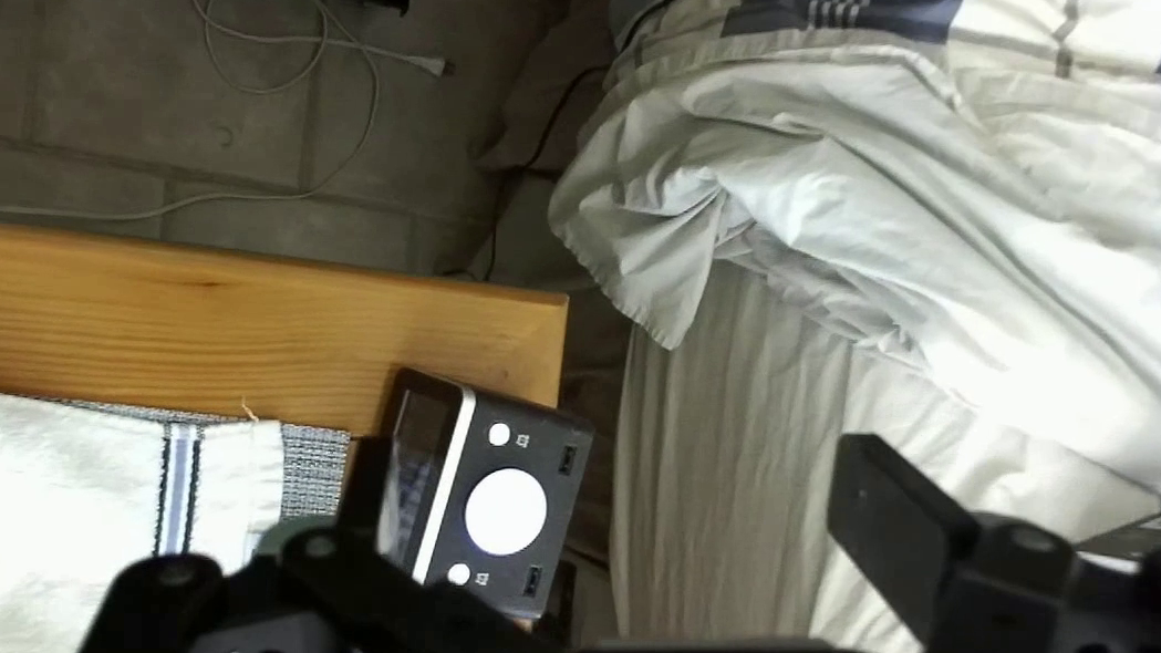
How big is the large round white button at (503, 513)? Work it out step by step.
Actual span ≈ 3.9 cm
Edges: (474, 543), (537, 480)
Span in the image = √((537 − 474)² + (543 − 480)²) = 89 px
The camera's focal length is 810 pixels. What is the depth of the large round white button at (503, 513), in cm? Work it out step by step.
Distance = focal length × actual span ÷ span in the image = 810 × 3.9 ÷ 89 = 35.5 cm
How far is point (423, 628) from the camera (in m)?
0.09
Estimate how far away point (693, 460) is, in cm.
71.2
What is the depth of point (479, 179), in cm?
110.1
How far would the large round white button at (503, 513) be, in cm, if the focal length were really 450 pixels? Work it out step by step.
Distance = focal length × actual span ÷ span in the image = 450 × 3.9 ÷ 89 = 19.7 cm
